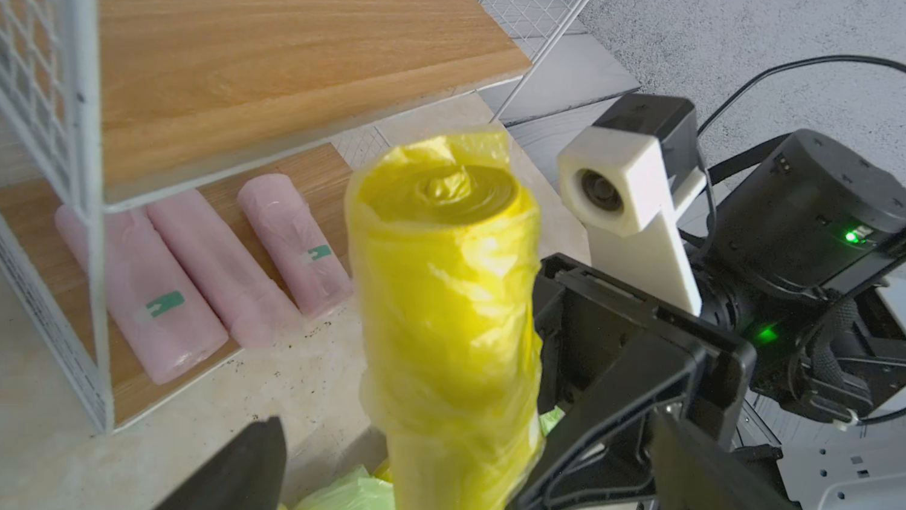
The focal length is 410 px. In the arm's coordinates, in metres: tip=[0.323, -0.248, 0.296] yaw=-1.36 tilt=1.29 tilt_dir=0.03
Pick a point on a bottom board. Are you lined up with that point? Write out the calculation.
Bottom board: pixel (38, 237)
Where the gripper would land if it went straight down: (390, 470)
Offset right in the picture ≈ -0.193 m
Offset up in the picture ≈ 0.156 m
Picture right, in the arm's axes = (cos(yaw), sin(yaw)) = (cos(-1.36), sin(-1.36)) = (0.209, -0.978)
Picture up, in the arm's axes = (-sin(yaw), cos(yaw)) = (0.978, 0.209)
Move = offset right · picture right + offset up · picture up = -0.193 · (0.209, -0.978) + 0.156 · (0.978, 0.209) = (0.112, 0.221) m
New position = tip + move = (0.323, -0.248) + (0.112, 0.221) = (0.435, -0.027) m
Distance to move = √(0.112² + 0.221²) = 0.248 m
Lined up (within 0.02 m)? 0.248 ≥ 0.02, so no
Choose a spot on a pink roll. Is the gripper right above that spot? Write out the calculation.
Pink roll: pixel (272, 202)
Where the gripper would land if it went straight down: (390, 470)
Offset right in the picture ≈ -0.059 m
Offset up in the picture ≈ 0.222 m
Picture right, in the arm's axes = (cos(yaw), sin(yaw)) = (cos(-1.36), sin(-1.36)) = (0.209, -0.978)
Picture up, in the arm's axes = (-sin(yaw), cos(yaw)) = (0.978, 0.209)
Move = offset right · picture right + offset up · picture up = -0.059 · (0.209, -0.978) + 0.222 · (0.978, 0.209) = (0.205, 0.104) m
New position = tip + move = (0.323, -0.248) + (0.205, 0.104) = (0.528, -0.144) m
Distance to move = √(0.205² + 0.104²) = 0.230 m
Lined up (within 0.02 m)? 0.230 ≥ 0.02, so no
